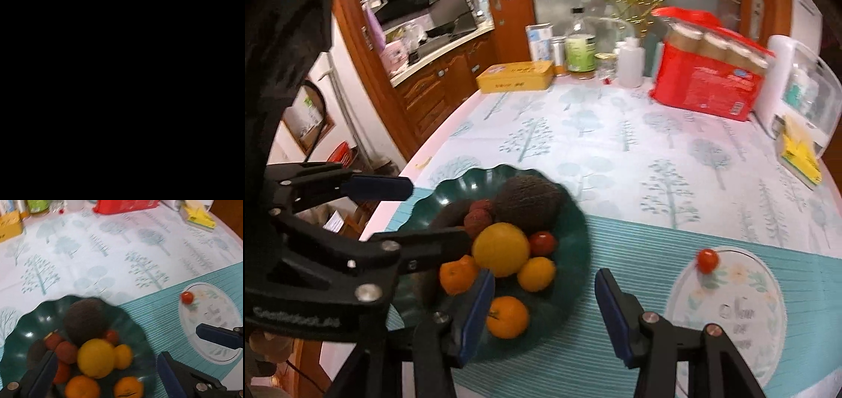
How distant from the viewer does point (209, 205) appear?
592 millimetres

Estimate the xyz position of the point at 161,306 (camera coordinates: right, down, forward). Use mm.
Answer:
(80, 15, 314)

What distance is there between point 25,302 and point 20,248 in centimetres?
18.4

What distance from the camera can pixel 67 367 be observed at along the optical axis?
0.198 metres

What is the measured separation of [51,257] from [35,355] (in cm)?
23.7

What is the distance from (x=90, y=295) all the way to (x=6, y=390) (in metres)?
0.249

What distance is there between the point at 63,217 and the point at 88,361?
46.0 centimetres

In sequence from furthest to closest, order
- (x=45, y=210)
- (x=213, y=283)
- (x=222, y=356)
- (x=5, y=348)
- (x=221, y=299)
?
(x=45, y=210) → (x=213, y=283) → (x=221, y=299) → (x=222, y=356) → (x=5, y=348)

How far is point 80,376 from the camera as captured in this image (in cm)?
19.0

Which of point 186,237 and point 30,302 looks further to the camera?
point 186,237

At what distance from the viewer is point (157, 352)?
261 millimetres

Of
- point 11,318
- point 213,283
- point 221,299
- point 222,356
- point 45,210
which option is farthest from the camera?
point 45,210

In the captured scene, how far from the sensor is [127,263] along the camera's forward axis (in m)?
0.367

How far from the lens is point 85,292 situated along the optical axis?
306 mm

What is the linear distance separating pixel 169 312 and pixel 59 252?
282 mm

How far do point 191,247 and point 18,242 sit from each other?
512 mm

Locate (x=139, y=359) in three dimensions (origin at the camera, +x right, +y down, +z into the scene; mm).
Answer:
(29, 93, 237)

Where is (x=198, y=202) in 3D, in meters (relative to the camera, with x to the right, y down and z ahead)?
(0.335, -0.411, 0.539)

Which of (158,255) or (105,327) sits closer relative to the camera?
(105,327)

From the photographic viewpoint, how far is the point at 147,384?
8.24 inches

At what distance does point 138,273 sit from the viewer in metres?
0.354

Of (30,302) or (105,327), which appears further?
(30,302)

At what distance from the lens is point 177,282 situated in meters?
0.359
